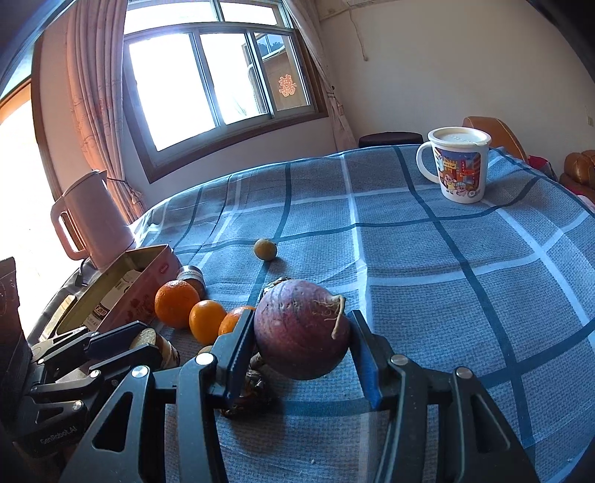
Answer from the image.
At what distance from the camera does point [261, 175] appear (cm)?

42.2cm

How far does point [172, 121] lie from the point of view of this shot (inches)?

42.7in

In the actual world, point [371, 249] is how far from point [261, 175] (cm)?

28.6cm

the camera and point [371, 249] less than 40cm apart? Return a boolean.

True

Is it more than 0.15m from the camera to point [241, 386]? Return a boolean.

False

